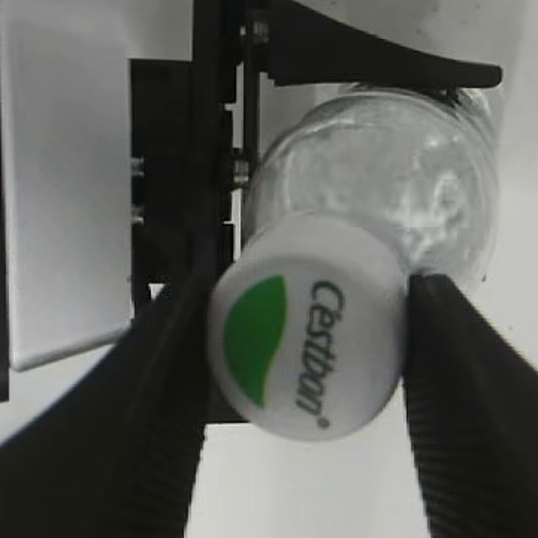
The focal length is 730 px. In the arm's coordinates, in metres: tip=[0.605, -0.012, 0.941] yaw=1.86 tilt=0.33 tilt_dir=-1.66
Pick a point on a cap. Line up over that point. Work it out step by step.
Cap: pixel (307, 345)
Spot straight below the gripper: (310, 329)
Gap right in the picture ≈ 0.003 m
Gap up in the picture ≈ 0.004 m
Picture right, in the arm's axes = (cos(yaw), sin(yaw)) = (cos(1.86), sin(1.86)) = (-0.285, 0.958)
Picture up, in the arm's axes = (-sin(yaw), cos(yaw)) = (-0.958, -0.285)
Move = gap right × picture right + gap up × picture up = 0.003 × (-0.285, 0.958) + 0.004 × (-0.958, -0.285) = (-0.005, 0.002) m
Target = tip + move = (0.605, -0.012) + (-0.005, 0.002) = (0.600, -0.010) m
Length of the move = √((-0.005)² + 0.002²) = 0.005 m
Lined up before the move (within 0.02 m)? 0.005 < 0.02, so yes
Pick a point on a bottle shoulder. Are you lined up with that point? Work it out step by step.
Bottle shoulder: pixel (389, 165)
Spot straight below the gripper: (310, 329)
Gap right in the picture ≈ 0.002 m
Gap up in the picture ≈ 0.012 m
Picture right, in the arm's axes = (cos(yaw), sin(yaw)) = (cos(1.86), sin(1.86)) = (-0.285, 0.958)
Picture up, in the arm's axes = (-sin(yaw), cos(yaw)) = (-0.958, -0.285)
Move = gap right × picture right + gap up × picture up = 0.002 × (-0.285, 0.958) + 0.012 × (-0.958, -0.285) = (-0.012, -0.002) m
Target = tip + move = (0.605, -0.012) + (-0.012, -0.002) = (0.593, -0.014) m
Length of the move = √((-0.012)² + (-0.002)²) = 0.012 m
Lined up (within 0.02 m)? 0.012 < 0.02, so yes
